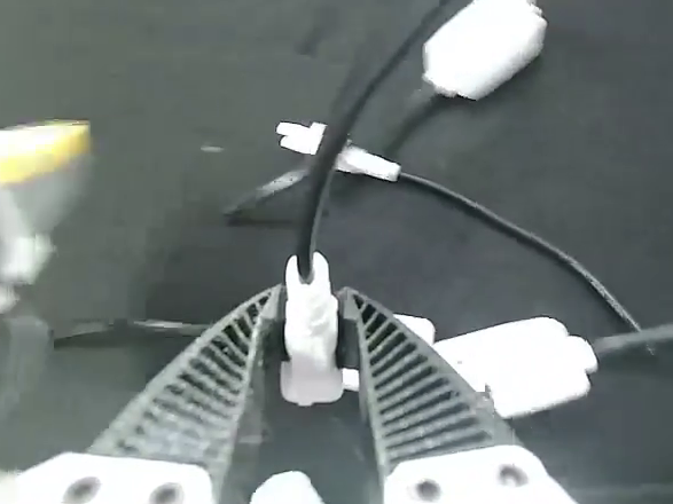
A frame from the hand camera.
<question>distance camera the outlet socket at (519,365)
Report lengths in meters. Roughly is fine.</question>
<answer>0.19 m</answer>
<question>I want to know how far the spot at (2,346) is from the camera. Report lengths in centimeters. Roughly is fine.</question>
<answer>25 cm</answer>
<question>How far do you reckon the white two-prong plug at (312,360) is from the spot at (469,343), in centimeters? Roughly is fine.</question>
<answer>9 cm</answer>
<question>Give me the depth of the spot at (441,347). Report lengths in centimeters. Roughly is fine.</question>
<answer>19 cm</answer>
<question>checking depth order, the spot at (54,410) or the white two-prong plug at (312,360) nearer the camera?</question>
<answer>The white two-prong plug at (312,360)</answer>
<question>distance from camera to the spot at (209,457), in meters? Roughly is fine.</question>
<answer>0.08 m</answer>
